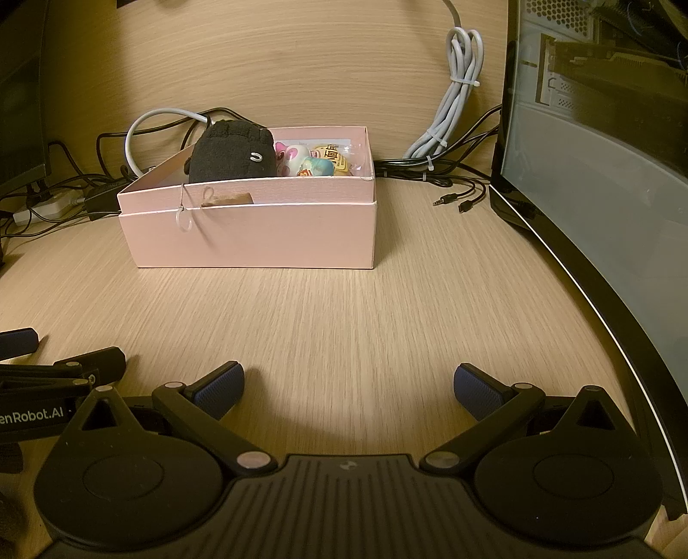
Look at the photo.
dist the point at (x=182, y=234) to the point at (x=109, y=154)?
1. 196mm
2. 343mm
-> 2
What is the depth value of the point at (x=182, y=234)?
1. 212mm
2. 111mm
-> 1
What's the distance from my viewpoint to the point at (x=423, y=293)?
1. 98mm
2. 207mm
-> 2
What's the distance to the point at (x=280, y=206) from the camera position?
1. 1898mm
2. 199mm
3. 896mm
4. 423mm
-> 2
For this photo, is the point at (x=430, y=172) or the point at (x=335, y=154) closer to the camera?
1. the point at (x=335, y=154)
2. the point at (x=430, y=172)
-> 1
